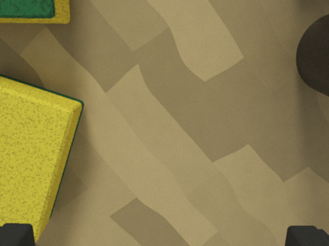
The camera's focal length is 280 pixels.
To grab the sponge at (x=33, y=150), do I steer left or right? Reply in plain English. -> In the photo, the sponge at (x=33, y=150) is found to the left of the gripper.
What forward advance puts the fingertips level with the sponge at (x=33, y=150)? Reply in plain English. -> In the gripper's forward direction, the gap from the tips to the sponge at (x=33, y=150) measures 86 mm.
